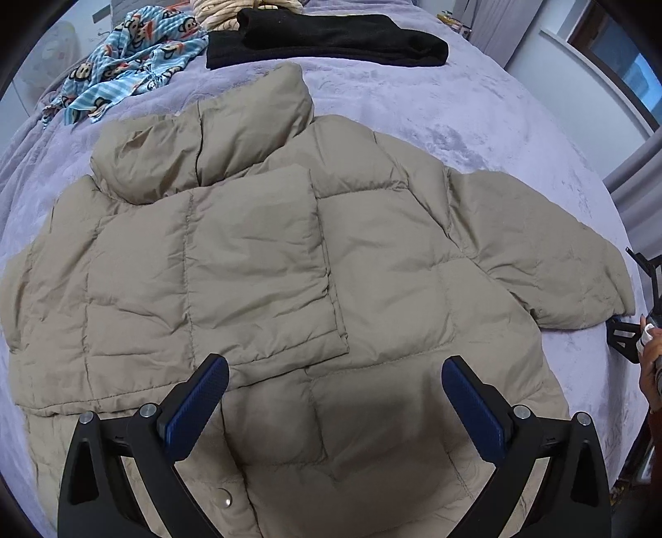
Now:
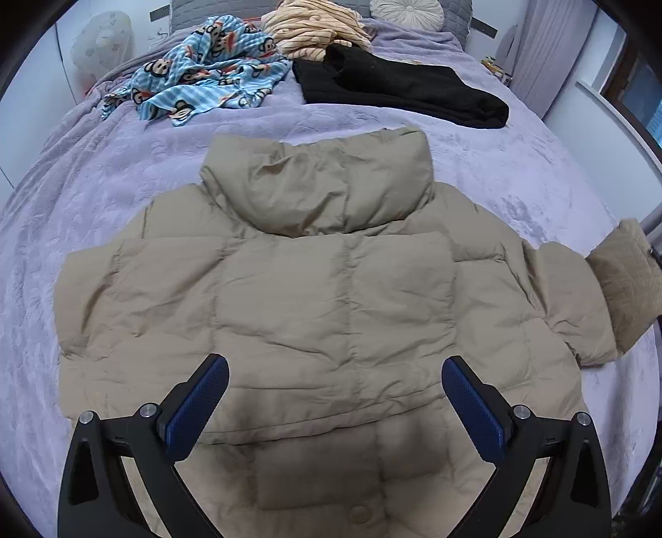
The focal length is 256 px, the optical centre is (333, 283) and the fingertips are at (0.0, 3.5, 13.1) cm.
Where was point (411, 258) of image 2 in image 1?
[254, 198]
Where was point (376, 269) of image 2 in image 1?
[216, 217]
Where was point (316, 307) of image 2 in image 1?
[152, 268]
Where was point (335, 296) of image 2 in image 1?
[169, 254]
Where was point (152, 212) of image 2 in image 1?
[56, 209]
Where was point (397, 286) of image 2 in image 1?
[239, 233]
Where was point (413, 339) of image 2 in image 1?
[262, 294]
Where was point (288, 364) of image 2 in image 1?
[131, 329]
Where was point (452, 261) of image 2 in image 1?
[311, 193]
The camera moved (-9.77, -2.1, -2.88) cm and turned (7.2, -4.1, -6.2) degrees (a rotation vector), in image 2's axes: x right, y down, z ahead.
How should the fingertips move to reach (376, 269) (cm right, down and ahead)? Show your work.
In image 1: (216, 217)
Lens distortion: too large to triangulate
Depth by eye ~ 18.9 cm
Right of the camera = (x - centre x) * depth / focal length = (376 - 333) * 18.9 / 256 = 3.2 cm
Down from the camera = (y - centre y) * depth / focal length = (269 - 283) * 18.9 / 256 = -1.0 cm
Offset = (right, down, depth) - fingertips = (3.2, -1.0, 18.9) - (0.0, 3.5, 13.1) = (3.2, -4.5, 5.8) cm
Between the fingers? no
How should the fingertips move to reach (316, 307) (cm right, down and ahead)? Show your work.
In image 1: (152, 268)
Lens distortion: too large to triangulate
Depth by eye ~ 17.3 cm
Right of the camera = (x - centre x) * depth / focal length = (316 - 333) * 17.3 / 256 = -1.1 cm
Down from the camera = (y - centre y) * depth / focal length = (307 - 283) * 17.3 / 256 = 1.6 cm
Offset = (right, down, depth) - fingertips = (-1.1, 1.6, 17.3) - (0.0, 3.5, 13.1) = (-1.1, -1.9, 4.2) cm
Between the fingers? no
